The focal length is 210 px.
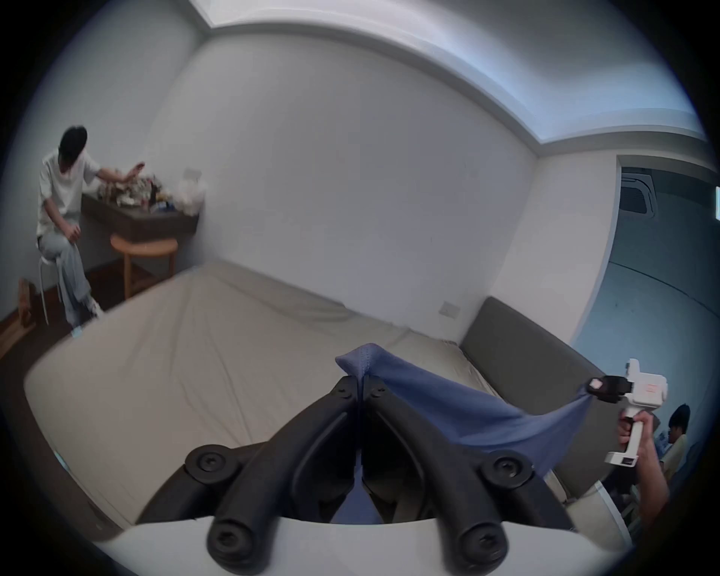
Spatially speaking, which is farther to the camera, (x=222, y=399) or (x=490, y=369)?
(x=490, y=369)

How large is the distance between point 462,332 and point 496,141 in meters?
1.605

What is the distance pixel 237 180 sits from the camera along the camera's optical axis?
1149 mm

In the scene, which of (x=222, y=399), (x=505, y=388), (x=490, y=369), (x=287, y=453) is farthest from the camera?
(x=490, y=369)

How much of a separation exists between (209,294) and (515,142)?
7.938 ft

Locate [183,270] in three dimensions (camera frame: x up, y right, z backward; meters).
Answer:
(0.137, -1.373, -1.281)

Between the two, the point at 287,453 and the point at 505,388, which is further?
the point at 505,388

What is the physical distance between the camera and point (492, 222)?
1390 millimetres

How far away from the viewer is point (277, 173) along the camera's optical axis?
1.171 m

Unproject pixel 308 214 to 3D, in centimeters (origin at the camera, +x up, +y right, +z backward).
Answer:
(47.1, -32.7, -127.6)

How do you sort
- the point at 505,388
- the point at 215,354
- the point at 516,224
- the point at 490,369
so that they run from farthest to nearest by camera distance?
the point at 516,224
the point at 490,369
the point at 505,388
the point at 215,354

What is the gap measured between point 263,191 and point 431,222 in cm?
113.8

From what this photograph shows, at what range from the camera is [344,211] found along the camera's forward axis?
4.244ft

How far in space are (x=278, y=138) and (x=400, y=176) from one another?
844mm

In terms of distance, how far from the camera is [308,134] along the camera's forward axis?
1113 mm

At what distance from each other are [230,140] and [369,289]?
1452mm

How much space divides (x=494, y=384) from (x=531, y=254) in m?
0.946

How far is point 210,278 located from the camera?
40.65 inches

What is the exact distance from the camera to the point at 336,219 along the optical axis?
4.275 feet

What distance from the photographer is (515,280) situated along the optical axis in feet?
4.267

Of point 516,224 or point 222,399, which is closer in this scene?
point 222,399

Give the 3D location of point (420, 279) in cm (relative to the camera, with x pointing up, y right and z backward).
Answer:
(6.7, 42.9, -147.5)

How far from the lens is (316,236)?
52.08 inches
